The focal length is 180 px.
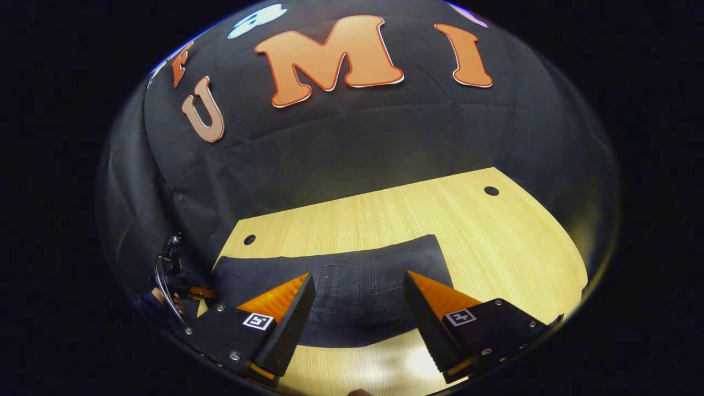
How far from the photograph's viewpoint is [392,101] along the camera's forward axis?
39.0cm

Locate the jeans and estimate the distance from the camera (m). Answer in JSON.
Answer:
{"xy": [352, 286], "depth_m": 0.312}

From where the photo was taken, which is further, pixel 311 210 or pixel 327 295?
pixel 311 210

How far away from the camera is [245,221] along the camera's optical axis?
26.98 inches

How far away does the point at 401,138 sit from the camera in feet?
1.539

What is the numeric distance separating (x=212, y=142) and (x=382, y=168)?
64.3 centimetres

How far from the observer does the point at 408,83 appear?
347 millimetres

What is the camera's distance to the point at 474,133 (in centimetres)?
43.7

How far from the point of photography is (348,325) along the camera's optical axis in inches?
9.46

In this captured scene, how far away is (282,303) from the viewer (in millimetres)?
95

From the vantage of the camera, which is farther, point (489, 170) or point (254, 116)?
point (489, 170)

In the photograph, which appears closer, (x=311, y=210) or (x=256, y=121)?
(x=256, y=121)

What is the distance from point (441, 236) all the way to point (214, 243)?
41.90 inches

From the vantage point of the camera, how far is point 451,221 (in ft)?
1.364

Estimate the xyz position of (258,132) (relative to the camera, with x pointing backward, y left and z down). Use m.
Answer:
(-0.449, 0.290, -0.243)

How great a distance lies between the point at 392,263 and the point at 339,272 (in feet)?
0.384

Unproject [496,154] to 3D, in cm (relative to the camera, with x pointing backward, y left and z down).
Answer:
(-47.8, -54.0, -20.5)

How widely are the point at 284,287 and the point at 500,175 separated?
74.7cm

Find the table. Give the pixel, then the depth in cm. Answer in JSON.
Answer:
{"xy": [495, 242], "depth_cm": 31.4}
